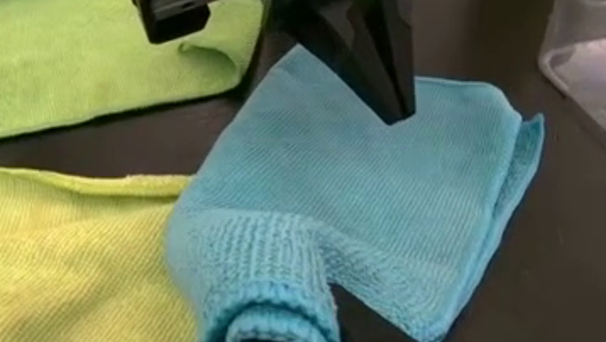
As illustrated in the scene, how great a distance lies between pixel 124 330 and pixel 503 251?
6.52 inches

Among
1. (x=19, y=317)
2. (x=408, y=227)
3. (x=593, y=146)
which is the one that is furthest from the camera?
(x=593, y=146)

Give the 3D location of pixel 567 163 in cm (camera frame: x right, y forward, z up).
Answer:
(13.5, 29.2, 0.3)

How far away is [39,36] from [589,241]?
0.331 meters

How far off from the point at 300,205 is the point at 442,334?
0.078 m

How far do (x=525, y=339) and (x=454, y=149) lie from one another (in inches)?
3.91

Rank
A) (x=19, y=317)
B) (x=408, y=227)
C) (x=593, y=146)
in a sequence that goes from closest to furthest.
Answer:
(x=19, y=317)
(x=408, y=227)
(x=593, y=146)

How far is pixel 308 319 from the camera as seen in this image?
0.085 m

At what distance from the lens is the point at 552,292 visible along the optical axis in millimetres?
233

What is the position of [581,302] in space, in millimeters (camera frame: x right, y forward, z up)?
(114, 230, -54)

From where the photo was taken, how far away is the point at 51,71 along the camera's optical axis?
12.42 inches

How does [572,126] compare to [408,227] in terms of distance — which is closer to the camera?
[408,227]

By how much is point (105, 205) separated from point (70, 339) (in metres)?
0.072

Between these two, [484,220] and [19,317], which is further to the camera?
[484,220]

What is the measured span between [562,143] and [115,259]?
0.776 ft

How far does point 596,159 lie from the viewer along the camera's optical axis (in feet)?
0.969

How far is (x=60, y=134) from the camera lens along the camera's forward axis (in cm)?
28.5

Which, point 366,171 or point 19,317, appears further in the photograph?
point 366,171

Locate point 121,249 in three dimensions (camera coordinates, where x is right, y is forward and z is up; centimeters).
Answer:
(-7.8, 22.5, -3.3)

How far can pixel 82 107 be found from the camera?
296 mm

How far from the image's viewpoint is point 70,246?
0.730ft

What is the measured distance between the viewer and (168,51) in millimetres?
336

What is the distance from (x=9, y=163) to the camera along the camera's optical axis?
26.9cm
